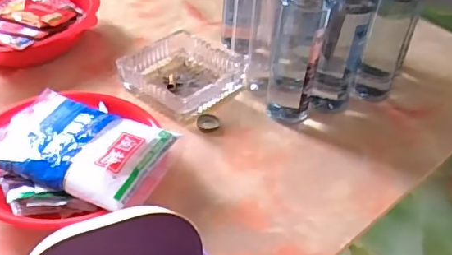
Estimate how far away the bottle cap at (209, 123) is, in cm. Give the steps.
Endpoints: (196, 123), (220, 123)
Actual span ≈ 2.9 cm
Span in pixels = 220 − 196 = 24 px
Focal length ≈ 510 px
Distance = focal length × actual span ÷ span in pixels = 510 × 2.9 ÷ 24 = 61.6 cm
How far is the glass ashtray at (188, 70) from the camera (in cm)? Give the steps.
Endpoints: (135, 96), (231, 52)
Actual span ≈ 13.6 cm
Span in pixels = √((231 − 135)² + (96 − 52)²) = 106 px
Distance = focal length × actual span ÷ span in pixels = 510 × 13.6 ÷ 106 = 65.4 cm
